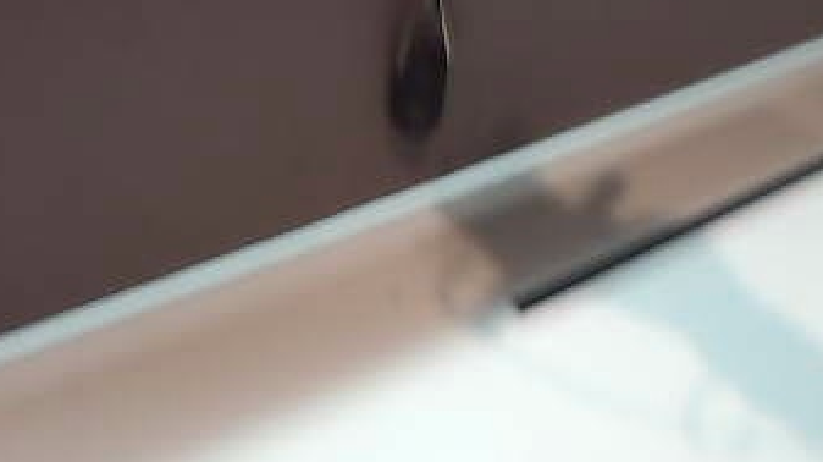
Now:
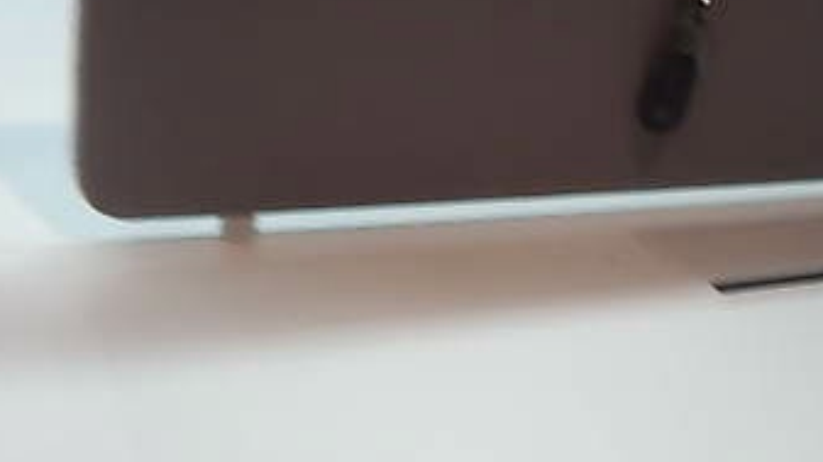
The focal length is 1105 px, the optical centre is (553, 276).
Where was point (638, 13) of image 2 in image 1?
[368, 17]
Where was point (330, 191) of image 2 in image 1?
[36, 311]
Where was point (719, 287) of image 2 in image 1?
[520, 305]
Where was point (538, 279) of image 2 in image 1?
[311, 352]
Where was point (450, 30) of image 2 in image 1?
[135, 103]
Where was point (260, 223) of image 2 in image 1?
out of view
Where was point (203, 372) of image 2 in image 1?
out of view
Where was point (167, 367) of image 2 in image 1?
out of view
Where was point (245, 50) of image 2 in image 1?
out of view
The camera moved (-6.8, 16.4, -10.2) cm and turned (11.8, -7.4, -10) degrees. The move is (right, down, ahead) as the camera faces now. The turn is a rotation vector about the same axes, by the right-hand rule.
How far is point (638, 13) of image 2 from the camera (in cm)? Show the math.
In image 1: (368, 17)
Lens distortion: small
Without the rotation = (368, 17) rotated by (-11.8, 7.4, 10) degrees = (542, 235)
Parallax in y = 235 - 13 = 222 px
Pixels from centre = 235 - 276 = -41 px
Depth = (focal length × move down - pixels from centre × move ahead) / parallax = (1105 × 16.4 - (-41) × (-10.2)) / 222 = (18122 - 418.2) / 222 = 17703.8 / 222 = 79.7 cm
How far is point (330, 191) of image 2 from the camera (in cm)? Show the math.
In image 1: (36, 311)
Lens distortion: small
Without the rotation = (36, 311) rotated by (-11.8, 7.4, 10) degrees = (175, 458)
Parallax in y = 458 - 191 = 267 px
Pixels from centre = 458 - 276 = 182 px
Depth = (focal length × move down - pixels from centre × move ahead) / parallax = (1105 × 16.4 - 182 × (-10.2)) / 267 = (18122 - (-1856.4)) / 267 = 19978.4 / 267 = 74.8 cm
